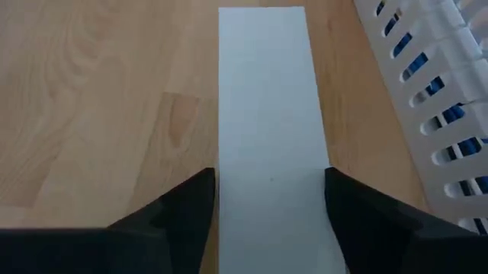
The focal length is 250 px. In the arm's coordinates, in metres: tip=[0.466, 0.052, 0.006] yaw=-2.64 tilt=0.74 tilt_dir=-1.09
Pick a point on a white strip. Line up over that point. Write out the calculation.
White strip: pixel (277, 239)
Where the gripper would land: (270, 180)
Offset right in the picture ~ 0.001 m
Offset up in the picture ~ -0.025 m
Picture right, in the arm's axes = (cos(yaw), sin(yaw)) = (cos(-2.64), sin(-2.64)) = (-0.877, -0.481)
Picture up, in the arm's axes = (-sin(yaw), cos(yaw)) = (0.481, -0.877)
Move = offset right * picture right + offset up * picture up = 0.001 * (-0.877, -0.481) + (-0.025) * (0.481, -0.877) = (-0.013, 0.021) m
Target = tip + move = (0.466, 0.052) + (-0.013, 0.021) = (0.453, 0.073) m
Distance to move = sqrt((-0.013)**2 + 0.021**2) = 0.025 m
Lined up already (within 0.02 m)? 0.025 >= 0.02, so no
